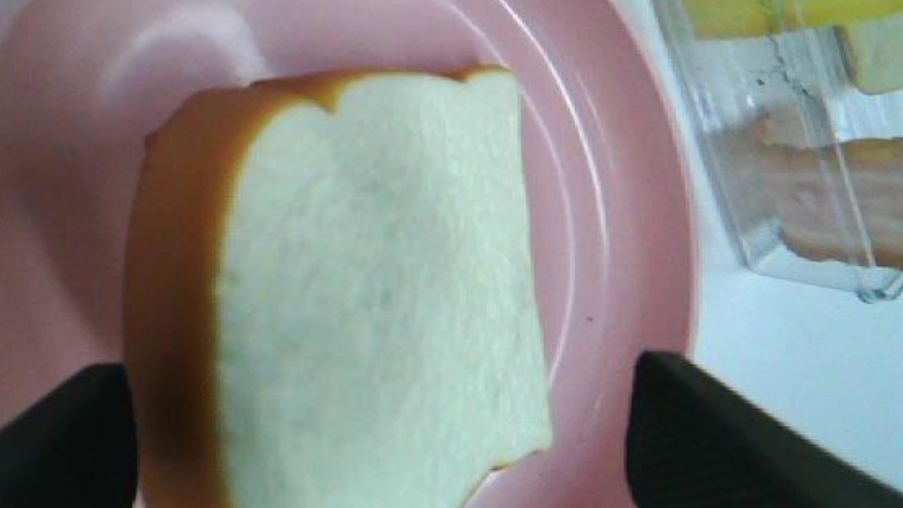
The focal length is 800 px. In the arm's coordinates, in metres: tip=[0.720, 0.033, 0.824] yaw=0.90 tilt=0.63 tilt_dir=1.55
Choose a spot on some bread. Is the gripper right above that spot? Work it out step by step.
Bread: at (360, 299)
Where the gripper would land: (200, 335)
Offset right in the image ≈ 0.014 m
Offset up in the image ≈ 0.013 m
Image right, in the arm's axes = (cos(yaw), sin(yaw)) = (cos(0.90), sin(0.90)) = (0.622, 0.783)
Image up, in the arm's axes = (-sin(yaw), cos(yaw)) = (-0.783, 0.622)
Move = offset right × image right + offset up × image up = 0.014 × (0.622, 0.783) + 0.013 × (-0.783, 0.622) = (-0.001, 0.019) m
New position = tip + move = (0.720, 0.033) + (-0.001, 0.019) = (0.719, 0.052) m
Distance to move = √((-0.001)² + 0.019²) = 0.019 m
Lined up (within 0.02 m)? 0.019 < 0.02, so yes
